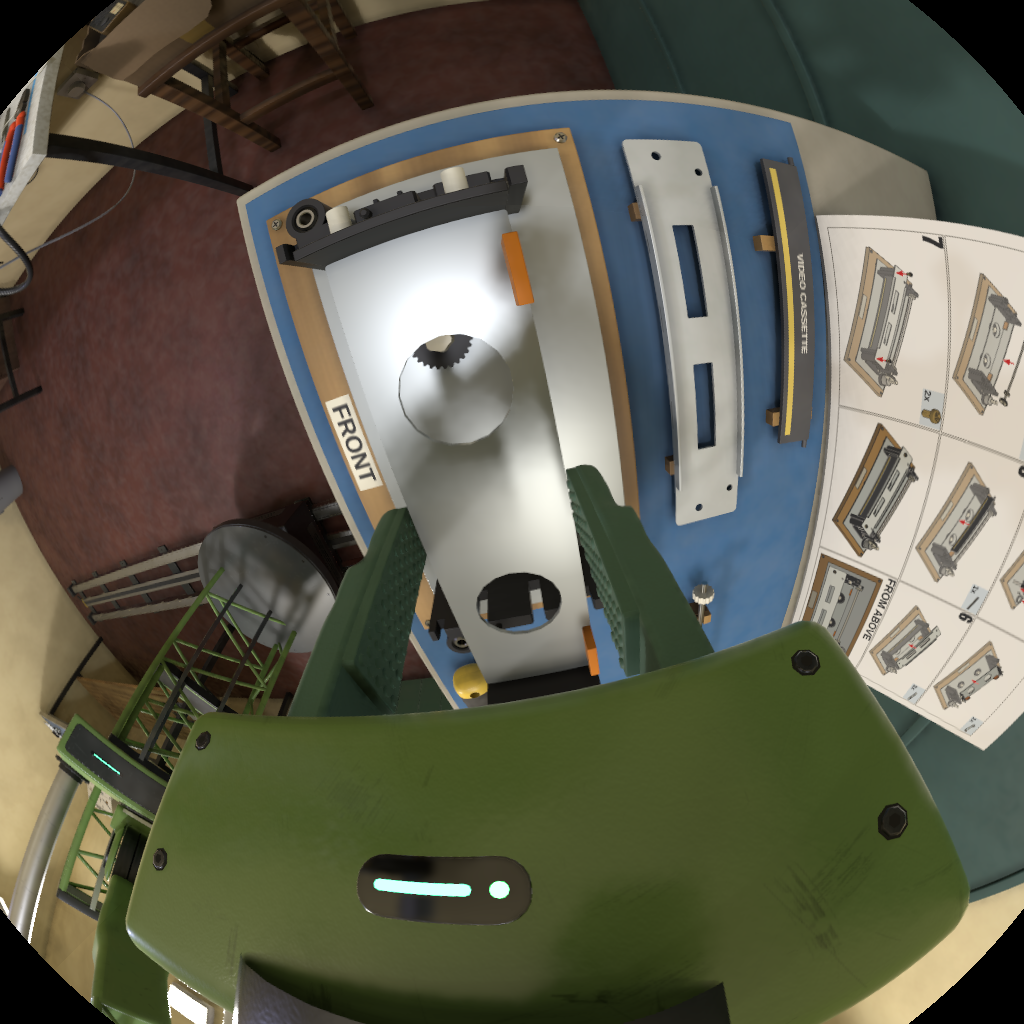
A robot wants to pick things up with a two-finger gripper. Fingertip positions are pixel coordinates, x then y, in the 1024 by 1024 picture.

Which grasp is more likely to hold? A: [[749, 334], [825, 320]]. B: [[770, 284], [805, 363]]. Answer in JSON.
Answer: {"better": "A", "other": "too_narrow"}

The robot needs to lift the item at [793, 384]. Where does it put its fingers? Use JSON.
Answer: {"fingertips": [[755, 327], [820, 324]]}

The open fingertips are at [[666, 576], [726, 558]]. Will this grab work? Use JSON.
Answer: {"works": false, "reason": "slips"}

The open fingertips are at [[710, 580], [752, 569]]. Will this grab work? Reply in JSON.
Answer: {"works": false, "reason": "finger_hits_object"}

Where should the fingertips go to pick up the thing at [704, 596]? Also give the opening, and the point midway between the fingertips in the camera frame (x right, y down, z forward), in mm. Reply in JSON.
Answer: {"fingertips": [[666, 592], [724, 573]], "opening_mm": 54, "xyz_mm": [152, 58, 293]}

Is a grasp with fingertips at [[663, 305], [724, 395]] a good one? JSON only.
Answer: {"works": false, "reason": "too_narrow"}

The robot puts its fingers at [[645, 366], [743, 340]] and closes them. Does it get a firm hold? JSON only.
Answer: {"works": true}

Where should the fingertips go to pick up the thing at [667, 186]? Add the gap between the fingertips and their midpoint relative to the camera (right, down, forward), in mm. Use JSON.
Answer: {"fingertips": [[642, 346], [743, 334]], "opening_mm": 73, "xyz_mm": [111, -104, 201]}

